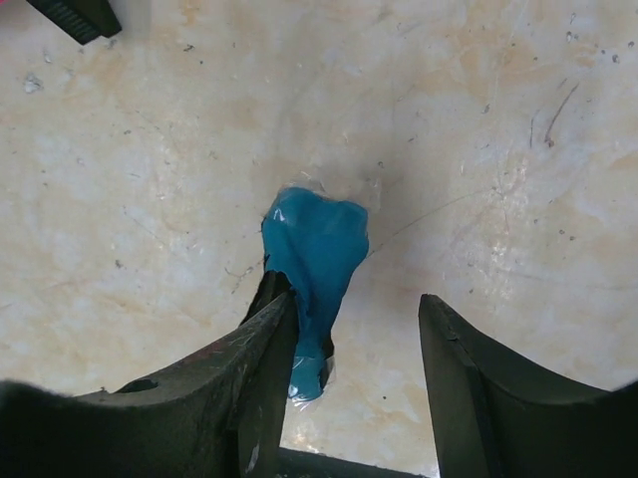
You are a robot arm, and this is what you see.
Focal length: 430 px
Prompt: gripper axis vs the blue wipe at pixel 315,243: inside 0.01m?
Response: No.

